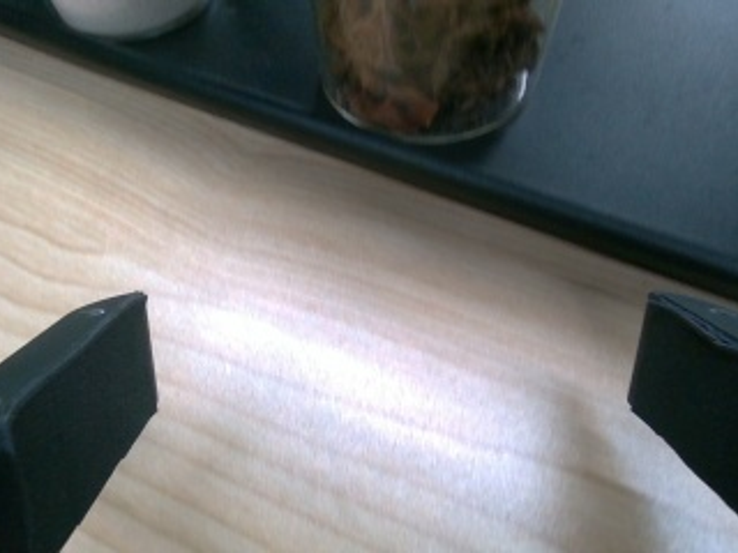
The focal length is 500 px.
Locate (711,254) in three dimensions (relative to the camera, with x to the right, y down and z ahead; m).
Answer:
(0.075, -0.005, 0.112)

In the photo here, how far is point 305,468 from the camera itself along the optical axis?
103mm

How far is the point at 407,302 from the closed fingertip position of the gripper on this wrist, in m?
0.01

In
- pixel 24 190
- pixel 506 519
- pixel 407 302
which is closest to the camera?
pixel 506 519

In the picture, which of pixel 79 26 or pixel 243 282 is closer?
pixel 243 282

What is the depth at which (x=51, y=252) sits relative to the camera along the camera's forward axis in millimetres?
132

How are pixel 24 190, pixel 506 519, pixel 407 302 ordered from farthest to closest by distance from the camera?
pixel 24 190
pixel 407 302
pixel 506 519

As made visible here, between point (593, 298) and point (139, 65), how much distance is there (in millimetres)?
146

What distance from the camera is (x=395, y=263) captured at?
0.423 feet

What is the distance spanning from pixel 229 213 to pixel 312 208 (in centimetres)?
2.3

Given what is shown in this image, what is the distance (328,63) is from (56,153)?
91 millimetres

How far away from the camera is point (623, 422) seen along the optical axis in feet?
0.35

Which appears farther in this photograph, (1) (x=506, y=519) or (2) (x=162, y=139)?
(2) (x=162, y=139)

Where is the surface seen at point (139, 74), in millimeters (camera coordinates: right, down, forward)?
(-71, -63, 152)

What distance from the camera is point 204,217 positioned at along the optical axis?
0.14 meters

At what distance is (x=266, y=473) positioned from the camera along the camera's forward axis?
10.3 cm

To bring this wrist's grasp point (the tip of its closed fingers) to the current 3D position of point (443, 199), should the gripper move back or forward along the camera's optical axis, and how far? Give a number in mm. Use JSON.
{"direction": "forward", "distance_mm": 27}

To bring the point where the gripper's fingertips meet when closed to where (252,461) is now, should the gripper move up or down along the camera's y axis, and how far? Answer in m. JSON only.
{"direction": "down", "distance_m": 0.032}

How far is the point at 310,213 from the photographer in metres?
0.14

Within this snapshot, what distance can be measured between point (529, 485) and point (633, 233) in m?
0.06

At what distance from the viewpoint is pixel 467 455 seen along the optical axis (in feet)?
0.34

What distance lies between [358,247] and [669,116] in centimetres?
9.4

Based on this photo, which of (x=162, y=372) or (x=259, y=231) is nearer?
(x=162, y=372)

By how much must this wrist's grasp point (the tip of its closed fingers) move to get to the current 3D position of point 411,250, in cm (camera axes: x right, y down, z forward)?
(0.7, -1.3, 1.9)

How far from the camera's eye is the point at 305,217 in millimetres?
137

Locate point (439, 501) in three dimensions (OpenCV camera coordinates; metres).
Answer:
(0.014, 0.045, 0.100)

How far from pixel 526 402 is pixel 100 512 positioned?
0.301 feet
